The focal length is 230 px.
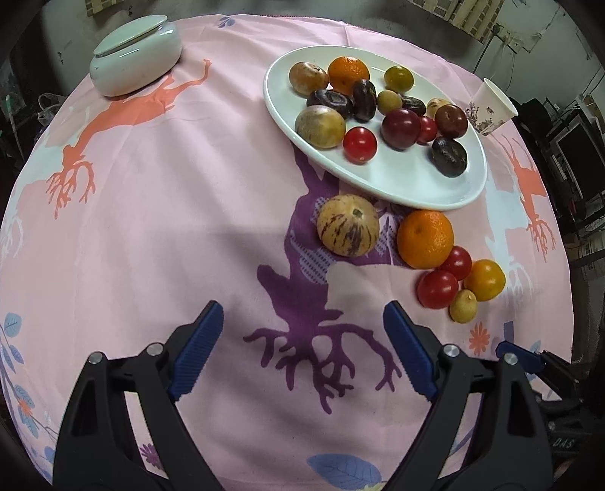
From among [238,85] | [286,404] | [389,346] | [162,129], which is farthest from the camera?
[238,85]

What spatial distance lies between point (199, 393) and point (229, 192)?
0.476ft

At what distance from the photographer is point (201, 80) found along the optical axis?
204mm

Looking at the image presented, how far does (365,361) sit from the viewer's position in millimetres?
140

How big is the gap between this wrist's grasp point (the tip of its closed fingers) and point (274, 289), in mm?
25

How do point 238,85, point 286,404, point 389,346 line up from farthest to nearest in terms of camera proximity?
point 238,85, point 389,346, point 286,404

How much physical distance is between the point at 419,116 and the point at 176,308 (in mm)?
279

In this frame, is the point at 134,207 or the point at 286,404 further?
the point at 134,207

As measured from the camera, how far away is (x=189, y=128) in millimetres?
178

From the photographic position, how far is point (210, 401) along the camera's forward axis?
116mm

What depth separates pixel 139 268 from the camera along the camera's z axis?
0.445 ft

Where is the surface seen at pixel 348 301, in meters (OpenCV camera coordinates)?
(0.031, 0.042, 0.153)

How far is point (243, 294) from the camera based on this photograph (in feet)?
0.472

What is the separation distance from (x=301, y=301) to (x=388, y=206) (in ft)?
0.346

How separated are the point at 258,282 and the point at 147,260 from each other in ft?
0.274

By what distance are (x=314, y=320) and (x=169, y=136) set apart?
0.651 feet

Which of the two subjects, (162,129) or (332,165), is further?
(162,129)

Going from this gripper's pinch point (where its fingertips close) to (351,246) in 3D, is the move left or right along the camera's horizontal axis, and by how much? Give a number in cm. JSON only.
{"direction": "right", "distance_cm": 3.0}

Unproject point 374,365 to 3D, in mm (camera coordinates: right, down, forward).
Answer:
(50, 87, 140)

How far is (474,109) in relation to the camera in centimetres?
23.0

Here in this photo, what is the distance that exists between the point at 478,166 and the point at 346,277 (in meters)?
0.197

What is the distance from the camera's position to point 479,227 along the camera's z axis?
198 mm

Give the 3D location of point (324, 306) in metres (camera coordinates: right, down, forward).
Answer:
(0.015, 0.044, 0.150)

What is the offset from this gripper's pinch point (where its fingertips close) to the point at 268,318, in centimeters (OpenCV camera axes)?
(-2.1, 1.5, 1.1)

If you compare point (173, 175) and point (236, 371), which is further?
point (173, 175)

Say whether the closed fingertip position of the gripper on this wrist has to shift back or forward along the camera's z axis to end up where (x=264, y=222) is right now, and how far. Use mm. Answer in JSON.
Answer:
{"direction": "forward", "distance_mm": 31}

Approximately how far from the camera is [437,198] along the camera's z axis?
0.179 m
